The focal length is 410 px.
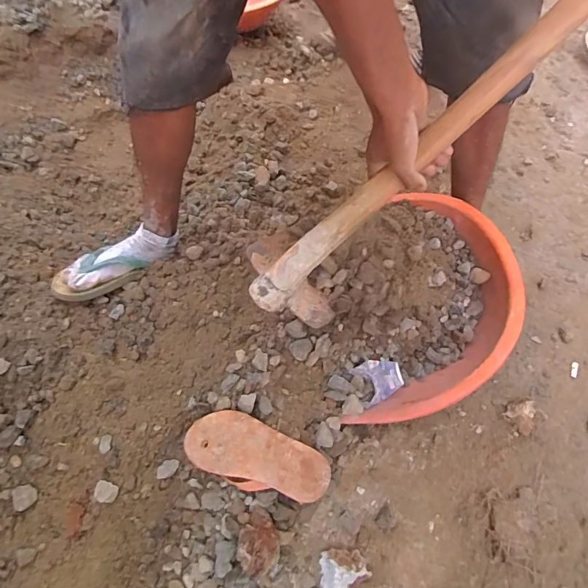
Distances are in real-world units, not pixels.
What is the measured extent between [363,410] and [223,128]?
766 millimetres

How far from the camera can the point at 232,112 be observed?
104.1 cm

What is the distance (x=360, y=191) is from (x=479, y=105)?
15.9 centimetres

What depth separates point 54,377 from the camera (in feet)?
2.373

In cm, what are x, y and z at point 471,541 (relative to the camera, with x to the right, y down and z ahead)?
(29.3, 40.7, 67.8)

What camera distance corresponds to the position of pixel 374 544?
67.8cm

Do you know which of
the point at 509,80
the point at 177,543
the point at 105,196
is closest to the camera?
the point at 509,80

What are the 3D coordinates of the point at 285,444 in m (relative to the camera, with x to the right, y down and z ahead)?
(-0.014, 0.243, 0.666)

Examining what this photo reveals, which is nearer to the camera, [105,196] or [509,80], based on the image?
[509,80]

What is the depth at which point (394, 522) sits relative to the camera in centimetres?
69.0

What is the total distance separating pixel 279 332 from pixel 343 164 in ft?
1.659

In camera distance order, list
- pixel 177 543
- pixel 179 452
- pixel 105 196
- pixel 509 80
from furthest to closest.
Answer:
pixel 105 196 > pixel 179 452 > pixel 177 543 > pixel 509 80

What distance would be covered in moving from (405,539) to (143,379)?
0.535 meters

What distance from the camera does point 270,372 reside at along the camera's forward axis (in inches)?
29.27

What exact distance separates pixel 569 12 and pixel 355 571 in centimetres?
75.2

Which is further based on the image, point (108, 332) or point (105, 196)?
point (105, 196)

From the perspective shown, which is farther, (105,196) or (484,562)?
(105,196)

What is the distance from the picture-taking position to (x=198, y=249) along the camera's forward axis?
2.863 ft

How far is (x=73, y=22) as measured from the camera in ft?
3.580

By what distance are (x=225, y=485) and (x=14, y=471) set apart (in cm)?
34.3

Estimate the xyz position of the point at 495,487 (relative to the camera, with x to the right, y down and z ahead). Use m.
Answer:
(0.349, 0.335, 0.714)

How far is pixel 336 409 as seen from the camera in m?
0.716

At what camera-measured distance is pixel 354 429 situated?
2.511 ft
